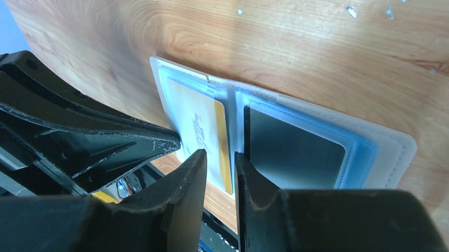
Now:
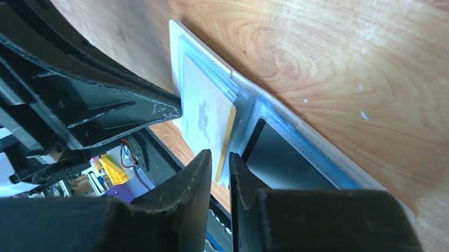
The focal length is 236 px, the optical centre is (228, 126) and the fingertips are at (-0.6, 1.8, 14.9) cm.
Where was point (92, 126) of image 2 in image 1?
[95, 171]
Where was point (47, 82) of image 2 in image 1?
[49, 138]
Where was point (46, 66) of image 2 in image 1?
[49, 125]
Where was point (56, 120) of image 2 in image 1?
[60, 173]
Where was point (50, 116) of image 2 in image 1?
[54, 171]
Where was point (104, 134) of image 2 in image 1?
[107, 176]
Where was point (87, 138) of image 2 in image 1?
[91, 184]
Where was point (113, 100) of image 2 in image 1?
[114, 144]
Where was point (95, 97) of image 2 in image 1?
[95, 143]
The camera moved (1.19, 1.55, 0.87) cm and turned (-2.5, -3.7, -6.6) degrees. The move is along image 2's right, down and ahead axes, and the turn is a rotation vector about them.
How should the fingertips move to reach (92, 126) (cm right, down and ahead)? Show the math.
Match in image 1: (95, 171)
Lens distortion: small
Corrected for the turn = (95, 171) rotated by (2.5, 3.7, 6.6) degrees = (112, 145)
Disparity in x = 112 - 92 = 20 px
Pixels from centre = 112 - 228 = -116 px
Depth = (focal length * move right - pixels from centre * move ahead) / disparity = (236 * 1.19 - (-116) * 0.87) / 20 = (280.84 - (-100.92)) / 20 = 381.76 / 20 = 19.1 cm
Right of the camera = (x - centre x) * depth / focal length = (92 - 228) * 19.1 / 236 = -11.0 cm
Down from the camera = (y - centre y) * depth / focal length = (126 - 126) * 19.1 / 236 = 0.0 cm
Offset = (right, down, depth) - fingertips = (-11.0, 0.0, 19.1) - (-0.6, 1.8, 14.9) = (-10.4, -1.8, 4.2) cm
Is that point where the fingertips would close? no
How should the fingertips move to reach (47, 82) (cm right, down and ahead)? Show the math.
Match in image 1: (49, 138)
Lens distortion: small
Corrected for the turn = (49, 138) rotated by (2.5, 3.7, 6.6) degrees = (72, 109)
Disparity in y = 109 - 82 = 27 px
Pixels from centre = 109 - 126 = -17 px
Depth = (focal length * move down - pixels from centre * move ahead) / disparity = (236 * 1.55 - (-17) * 0.87) / 27 = (365.8 - (-14.79)) / 27 = 380.59 / 27 = 14.1 cm
Right of the camera ~ -11.0 cm
Down from the camera ~ -2.7 cm
Offset = (right, down, depth) - fingertips = (-11.0, -2.7, 14.1) - (-0.6, 1.8, 14.9) = (-10.4, -4.5, -0.8) cm
Is that point where the fingertips would close? no
